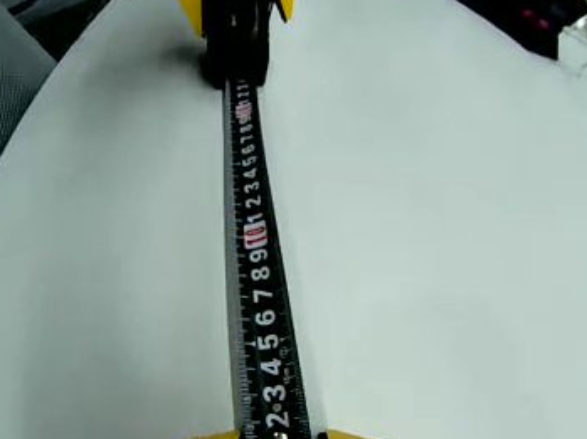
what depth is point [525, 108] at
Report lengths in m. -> 0.27 meters
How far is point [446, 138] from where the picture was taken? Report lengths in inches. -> 9 inches
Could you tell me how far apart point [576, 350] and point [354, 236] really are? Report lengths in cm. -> 14 centimeters
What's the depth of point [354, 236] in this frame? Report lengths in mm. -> 174 millimeters
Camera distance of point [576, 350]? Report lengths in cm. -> 14 centimeters
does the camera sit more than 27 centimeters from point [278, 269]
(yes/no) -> no
